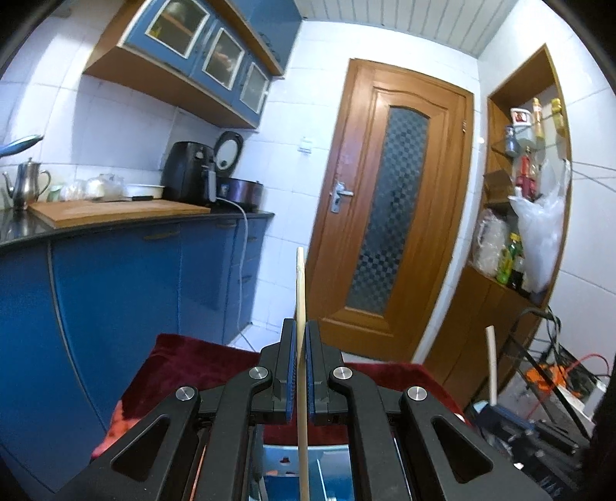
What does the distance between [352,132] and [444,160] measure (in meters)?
0.582

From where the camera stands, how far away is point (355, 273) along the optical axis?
4.570 ft

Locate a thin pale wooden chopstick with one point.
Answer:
(300,285)

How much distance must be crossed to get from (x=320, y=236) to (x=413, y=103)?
104.3cm

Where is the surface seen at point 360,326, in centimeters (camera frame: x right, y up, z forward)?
(36.8, -39.9, 144.5)

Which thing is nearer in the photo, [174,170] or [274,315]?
[174,170]

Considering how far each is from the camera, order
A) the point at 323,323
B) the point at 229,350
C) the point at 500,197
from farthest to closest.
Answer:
the point at 323,323 > the point at 500,197 > the point at 229,350

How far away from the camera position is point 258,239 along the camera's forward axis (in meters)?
1.400

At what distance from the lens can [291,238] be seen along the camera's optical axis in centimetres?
145.2

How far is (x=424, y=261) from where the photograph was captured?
4.229ft

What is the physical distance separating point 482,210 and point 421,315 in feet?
2.452

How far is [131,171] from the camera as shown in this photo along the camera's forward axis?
849 millimetres

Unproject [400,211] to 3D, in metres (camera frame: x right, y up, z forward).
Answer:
(0.560, 0.299, 1.267)

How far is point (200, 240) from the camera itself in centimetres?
82.5

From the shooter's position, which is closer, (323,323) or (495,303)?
(495,303)

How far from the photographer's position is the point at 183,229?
71.0cm

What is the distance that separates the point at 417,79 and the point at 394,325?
1609 millimetres

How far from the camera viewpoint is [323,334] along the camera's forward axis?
1499 millimetres
